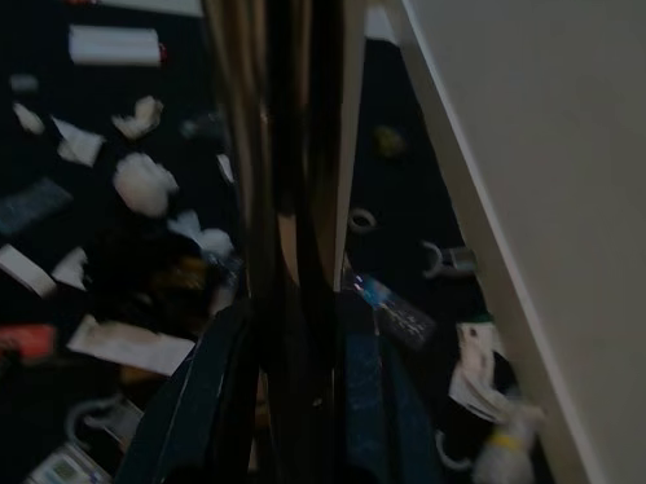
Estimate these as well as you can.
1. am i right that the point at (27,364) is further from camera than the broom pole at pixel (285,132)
Yes
